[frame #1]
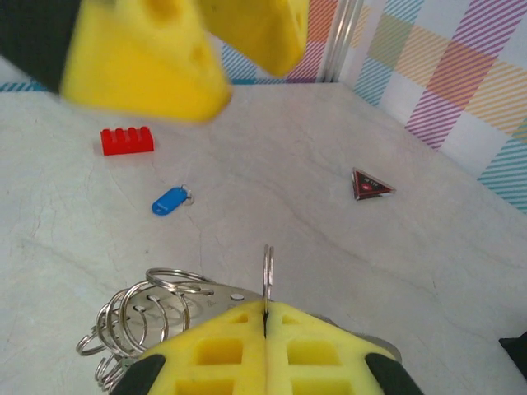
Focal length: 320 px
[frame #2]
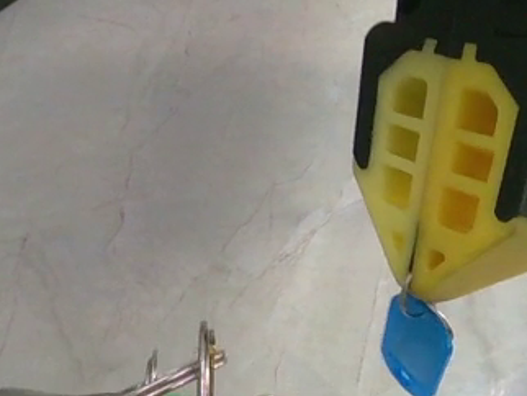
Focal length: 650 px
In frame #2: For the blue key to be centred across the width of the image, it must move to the left.
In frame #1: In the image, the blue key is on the left.
